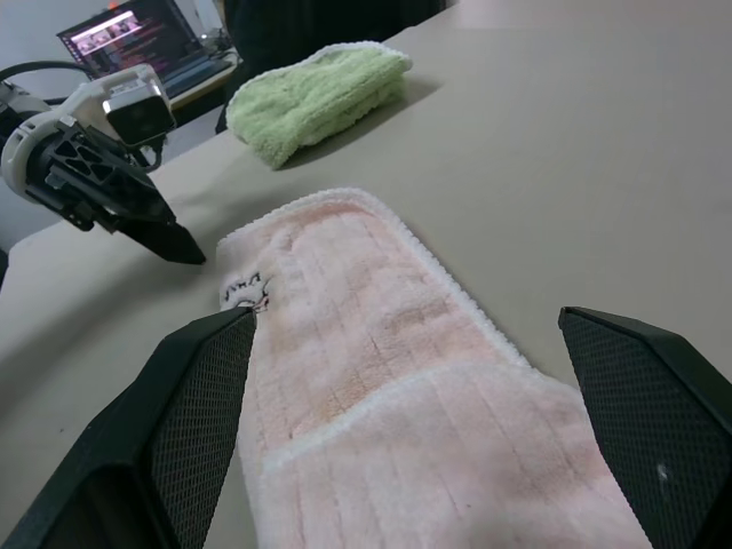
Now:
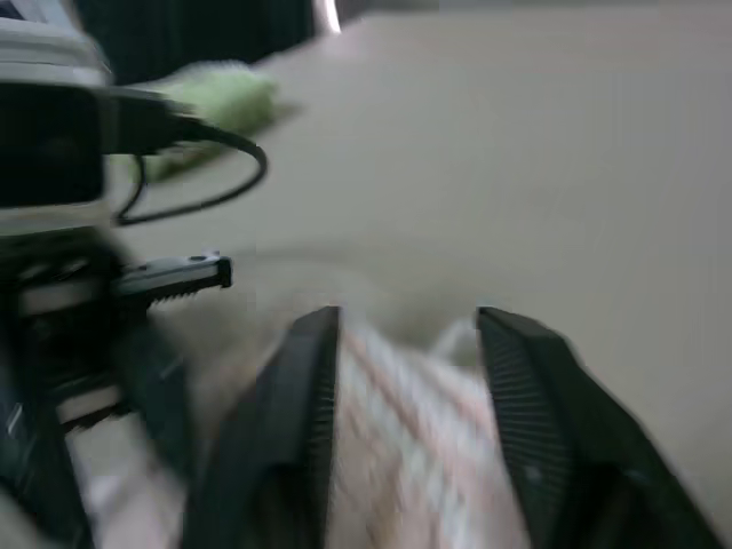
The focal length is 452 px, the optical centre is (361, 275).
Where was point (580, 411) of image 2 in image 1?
on the gripper
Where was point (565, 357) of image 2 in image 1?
on the gripper
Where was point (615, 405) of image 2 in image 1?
on the gripper
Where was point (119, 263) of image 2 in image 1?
moved
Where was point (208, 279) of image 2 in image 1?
moved
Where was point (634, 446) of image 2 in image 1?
on the gripper
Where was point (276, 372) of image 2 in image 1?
on the gripper
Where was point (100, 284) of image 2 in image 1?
moved
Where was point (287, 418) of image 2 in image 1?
on the gripper
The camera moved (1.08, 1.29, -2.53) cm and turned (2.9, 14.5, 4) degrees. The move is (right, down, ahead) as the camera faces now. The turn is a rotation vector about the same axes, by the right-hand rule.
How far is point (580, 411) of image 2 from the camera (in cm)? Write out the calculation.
Match in image 1: it moves with the camera, so can't triangulate
Depth by eye ≈ 6.5 cm
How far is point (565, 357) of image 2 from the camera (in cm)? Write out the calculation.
Match in image 1: it moves with the camera, so can't triangulate
Depth by eye ≈ 7.5 cm
